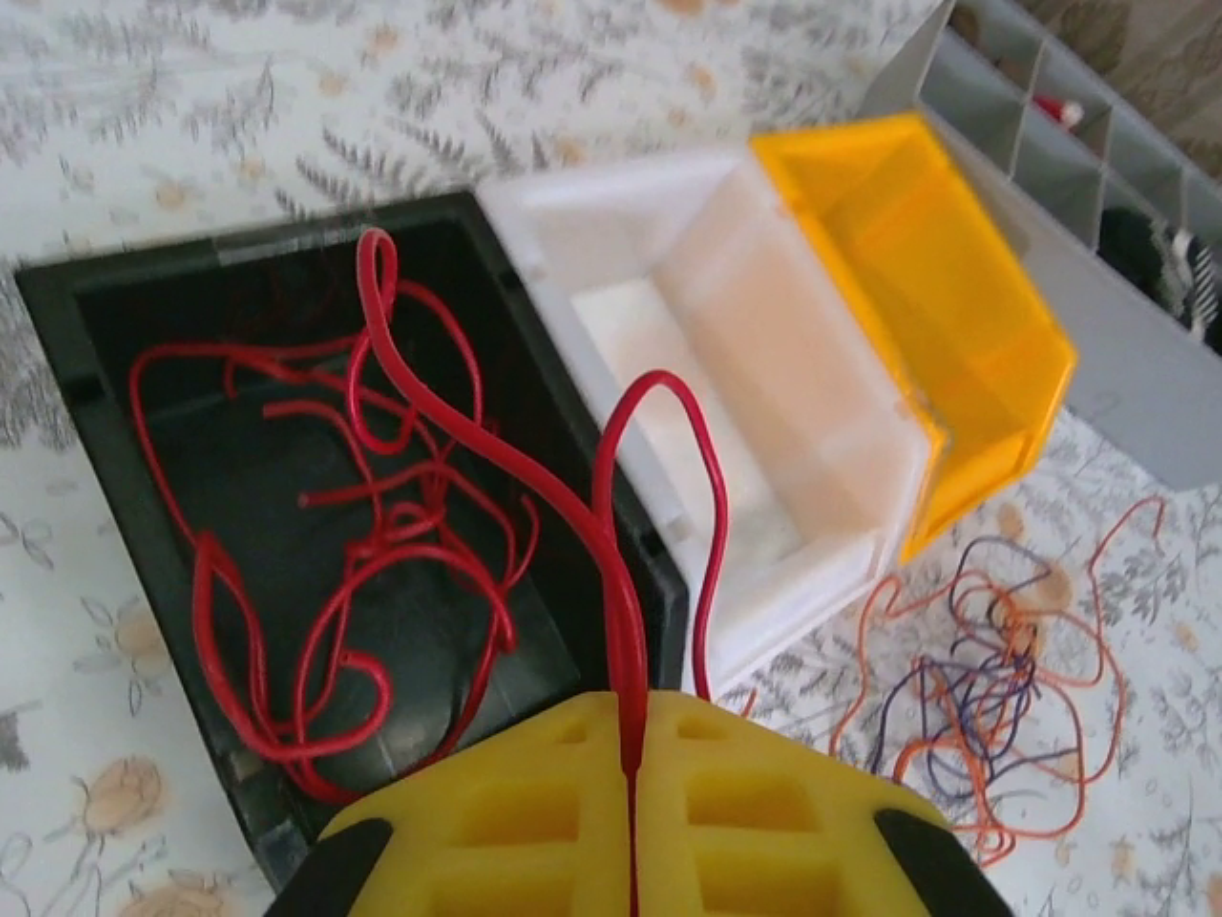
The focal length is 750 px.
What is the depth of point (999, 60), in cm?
44.7
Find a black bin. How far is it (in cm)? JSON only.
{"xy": [277, 285], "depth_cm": 20.8}
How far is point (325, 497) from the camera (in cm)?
24.4
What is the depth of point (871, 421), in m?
0.278
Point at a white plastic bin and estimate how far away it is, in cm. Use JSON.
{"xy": [659, 262], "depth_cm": 33.4}
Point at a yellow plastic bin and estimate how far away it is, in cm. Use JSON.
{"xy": [978, 354], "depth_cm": 35.6}
